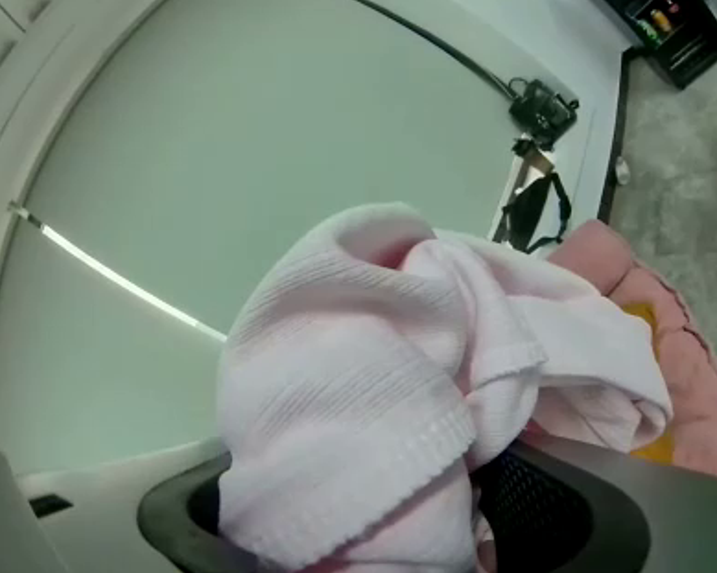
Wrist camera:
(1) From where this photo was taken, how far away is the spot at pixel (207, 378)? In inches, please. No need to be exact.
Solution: 38 inches
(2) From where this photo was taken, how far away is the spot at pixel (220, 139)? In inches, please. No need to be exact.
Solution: 38 inches
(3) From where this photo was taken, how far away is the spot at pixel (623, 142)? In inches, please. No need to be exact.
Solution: 40 inches
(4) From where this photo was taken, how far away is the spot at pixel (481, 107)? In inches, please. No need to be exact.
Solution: 46 inches
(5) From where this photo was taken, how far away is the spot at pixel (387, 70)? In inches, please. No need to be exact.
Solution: 43 inches
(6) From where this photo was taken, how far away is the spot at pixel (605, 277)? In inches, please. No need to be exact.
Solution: 19 inches
